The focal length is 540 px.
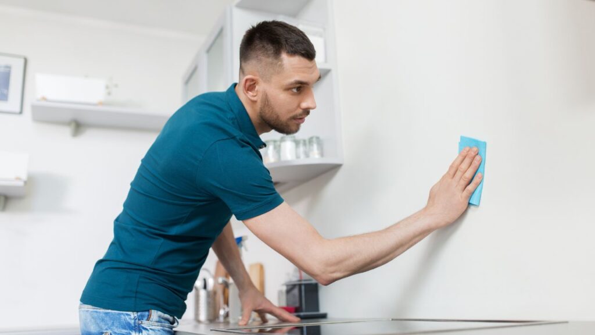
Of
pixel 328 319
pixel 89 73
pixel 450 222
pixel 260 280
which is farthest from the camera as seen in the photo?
pixel 89 73

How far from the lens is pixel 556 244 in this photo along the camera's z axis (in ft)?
3.22

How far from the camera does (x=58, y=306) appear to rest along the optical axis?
255 centimetres

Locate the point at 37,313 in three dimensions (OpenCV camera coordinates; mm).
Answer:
(-1218, 684, 2516)

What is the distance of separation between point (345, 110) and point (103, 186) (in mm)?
1529

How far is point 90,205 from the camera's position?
8.89 feet

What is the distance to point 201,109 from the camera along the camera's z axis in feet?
3.92

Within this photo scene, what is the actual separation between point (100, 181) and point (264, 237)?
1906mm

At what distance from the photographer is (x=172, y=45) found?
10.1 feet

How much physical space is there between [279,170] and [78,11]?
5.69 ft

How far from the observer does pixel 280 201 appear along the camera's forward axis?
1104 millimetres

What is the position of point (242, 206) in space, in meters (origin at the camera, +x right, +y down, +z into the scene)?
(-0.11, 0.08, 1.09)

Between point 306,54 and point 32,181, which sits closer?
point 306,54

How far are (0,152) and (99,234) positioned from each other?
0.61m

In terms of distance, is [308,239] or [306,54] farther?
[306,54]

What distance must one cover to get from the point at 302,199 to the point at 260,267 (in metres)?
0.43

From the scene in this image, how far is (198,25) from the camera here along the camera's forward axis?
3.03 metres

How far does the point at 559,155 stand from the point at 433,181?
360 millimetres

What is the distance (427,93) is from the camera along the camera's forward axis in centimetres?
136

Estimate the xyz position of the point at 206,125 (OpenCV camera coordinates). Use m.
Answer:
(-0.19, -0.09, 1.13)

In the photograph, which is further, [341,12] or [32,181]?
[32,181]

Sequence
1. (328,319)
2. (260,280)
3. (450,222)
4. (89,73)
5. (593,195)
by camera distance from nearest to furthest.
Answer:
(593,195), (450,222), (328,319), (260,280), (89,73)

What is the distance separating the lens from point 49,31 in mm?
2828
